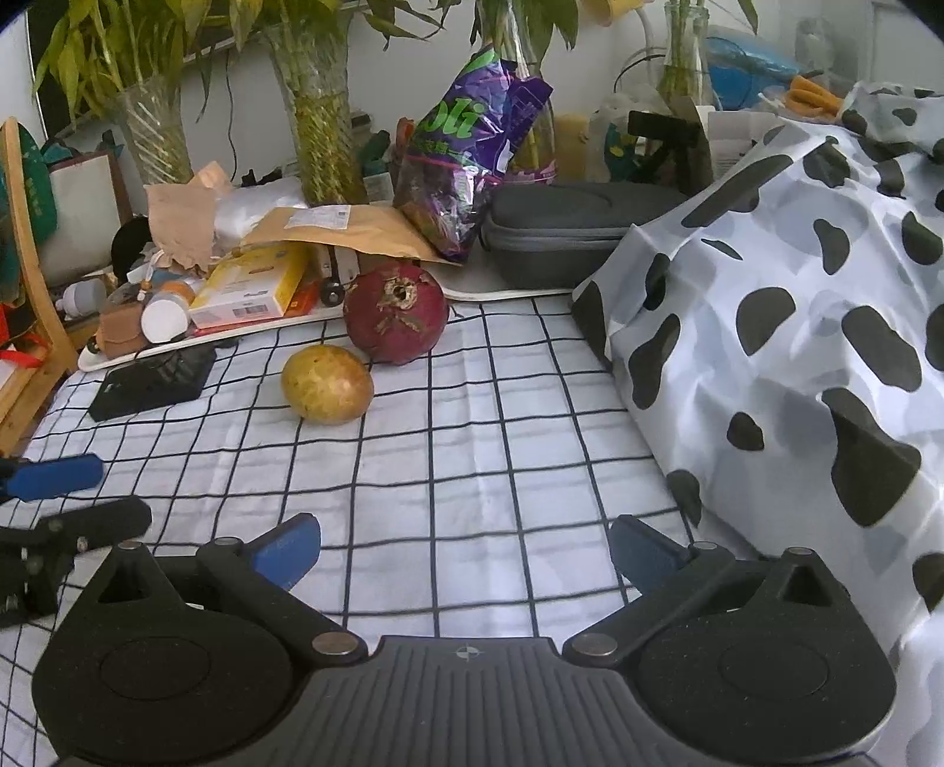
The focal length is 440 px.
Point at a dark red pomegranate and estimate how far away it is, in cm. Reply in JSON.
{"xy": [395, 307], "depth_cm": 28.7}
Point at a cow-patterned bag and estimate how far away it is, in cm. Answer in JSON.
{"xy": [768, 325], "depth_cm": 22.7}
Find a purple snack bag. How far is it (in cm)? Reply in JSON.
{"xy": [464, 145], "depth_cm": 35.1}
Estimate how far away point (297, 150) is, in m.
0.42
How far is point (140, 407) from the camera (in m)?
0.32
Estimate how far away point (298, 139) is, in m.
0.41
